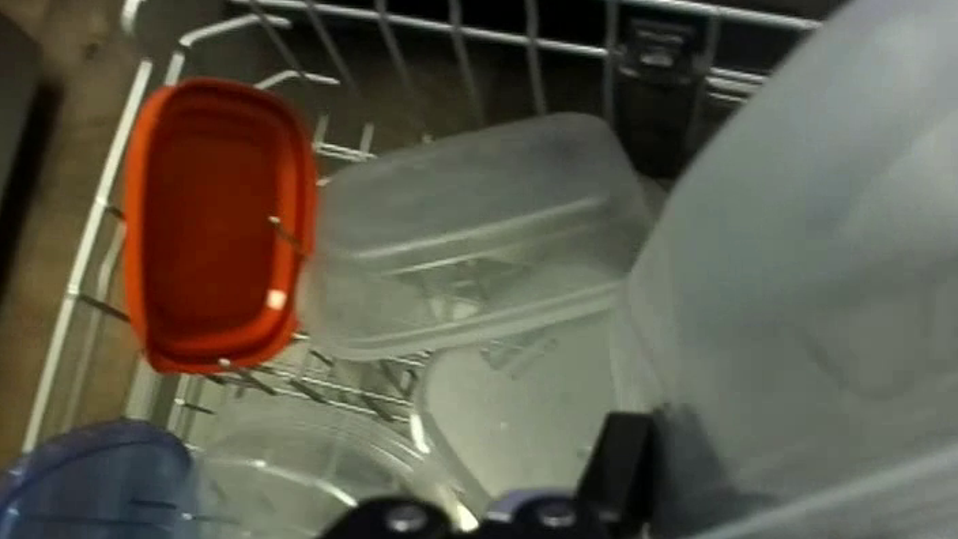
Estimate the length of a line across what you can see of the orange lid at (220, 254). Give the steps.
Physical size ≈ 16.3 cm
Edges: (220, 80), (220, 369)
Size in the image = 369 - 80 = 289 px
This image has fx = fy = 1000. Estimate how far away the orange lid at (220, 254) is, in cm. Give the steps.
Distance from the camera = focal length × physical size / size in the image = 1000 × 16.3 / 289 = 56.4 cm
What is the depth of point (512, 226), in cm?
50.6
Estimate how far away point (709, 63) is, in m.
0.494
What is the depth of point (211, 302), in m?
0.595
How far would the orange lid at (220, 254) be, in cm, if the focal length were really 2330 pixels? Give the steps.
Distance from the camera = focal length × physical size / size in the image = 2330 × 16.3 / 289 = 131.4 cm
